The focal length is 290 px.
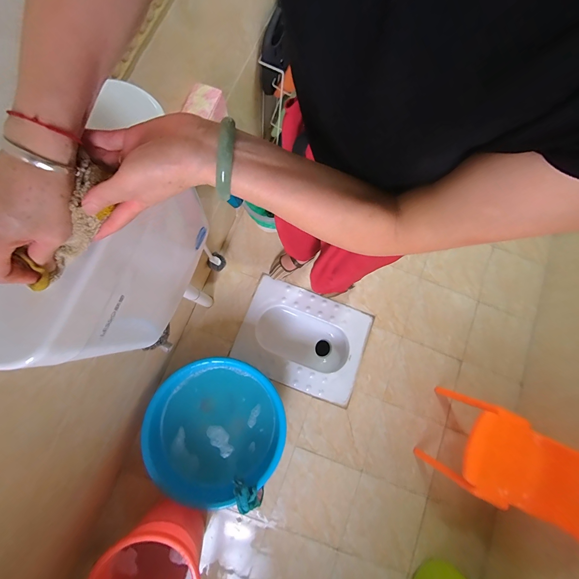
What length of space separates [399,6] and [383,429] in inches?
52.27

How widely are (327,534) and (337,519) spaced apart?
0.218 feet

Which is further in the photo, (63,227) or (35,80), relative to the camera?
(63,227)

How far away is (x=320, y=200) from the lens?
26.8 centimetres

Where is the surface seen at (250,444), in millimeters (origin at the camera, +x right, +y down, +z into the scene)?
(-149, 592, 1099)

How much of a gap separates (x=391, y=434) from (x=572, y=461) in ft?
1.939

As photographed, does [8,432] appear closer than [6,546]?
Yes

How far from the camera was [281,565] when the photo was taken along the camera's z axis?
3.695 feet

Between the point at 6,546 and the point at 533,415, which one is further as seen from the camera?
the point at 533,415

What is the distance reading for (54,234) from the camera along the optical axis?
0.843 feet

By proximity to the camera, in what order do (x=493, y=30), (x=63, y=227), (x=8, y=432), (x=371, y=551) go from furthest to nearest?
(x=371, y=551), (x=8, y=432), (x=493, y=30), (x=63, y=227)

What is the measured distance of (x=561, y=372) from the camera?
1.124 m

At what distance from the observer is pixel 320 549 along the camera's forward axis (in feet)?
3.774

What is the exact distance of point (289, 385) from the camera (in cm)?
123.7

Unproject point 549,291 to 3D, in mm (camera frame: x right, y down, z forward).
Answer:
(1183, 10, 1310)

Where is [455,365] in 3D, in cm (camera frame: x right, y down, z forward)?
(74.8, 34.0, 129.3)

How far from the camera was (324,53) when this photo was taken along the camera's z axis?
16.16 inches

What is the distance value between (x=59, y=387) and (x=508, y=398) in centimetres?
145.3

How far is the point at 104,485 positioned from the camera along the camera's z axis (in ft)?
3.413

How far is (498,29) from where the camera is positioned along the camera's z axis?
1.172ft

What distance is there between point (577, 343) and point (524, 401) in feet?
1.070

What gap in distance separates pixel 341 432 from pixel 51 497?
955 mm

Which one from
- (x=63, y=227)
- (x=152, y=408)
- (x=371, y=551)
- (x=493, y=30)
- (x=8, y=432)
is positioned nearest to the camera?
(x=63, y=227)
